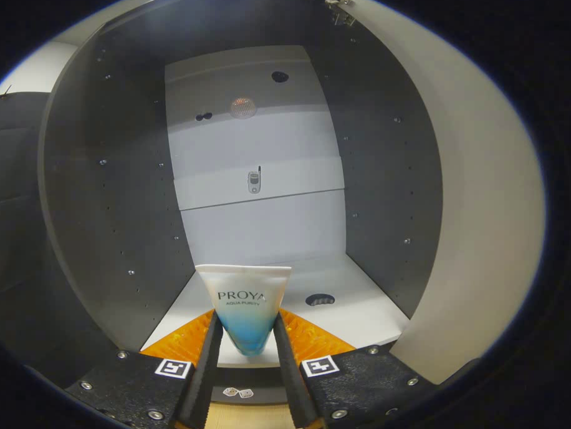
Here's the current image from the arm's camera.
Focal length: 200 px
1. distance camera the white cabinet floor at (x=364, y=315)
Report lengths in centimetres.
The white cabinet floor at (x=364, y=315) sits about 23.0 cm away.
2. checking depth order, the surface at (x=386, y=190) or the surface at (x=326, y=262) nearer the camera?
That's the surface at (x=386, y=190).
3. How much greater is the camera distance to the surface at (x=307, y=182) than to the surface at (x=328, y=346)? Report lengths in centimetres.
Estimated 31.1 cm.
4. I'd like the distance from the camera to the surface at (x=154, y=297). Report lengths in centimetres.
It's roughly 22.4 cm from the lens.
5. Determine the distance from the surface at (x=372, y=316) to the white cabinet floor at (x=364, y=315). Report lengths in centimetres.
About 1.2 cm apart.
6. Check whether the surface at (x=337, y=135) lies at a greater depth than the surface at (x=372, y=316). (yes/no)
Yes.
7. Based on this photo, what's the distance between the surface at (x=154, y=297) and the surface at (x=328, y=346)? Report lengths in centimetres.
The distance is about 25.9 cm.
